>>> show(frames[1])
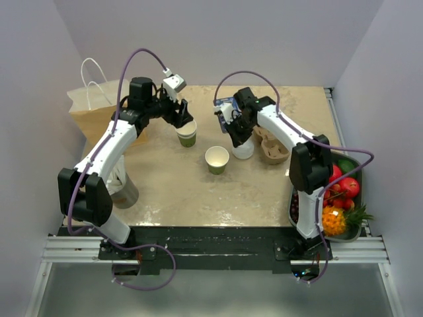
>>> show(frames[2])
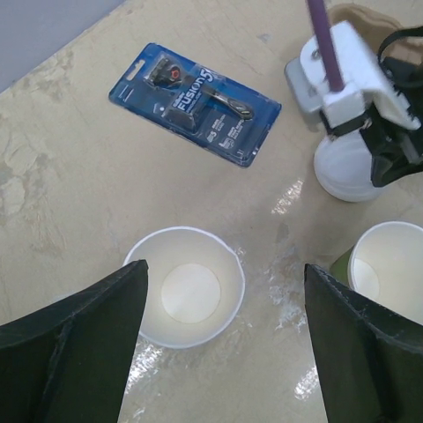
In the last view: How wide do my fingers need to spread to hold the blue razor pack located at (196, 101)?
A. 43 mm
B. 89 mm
B
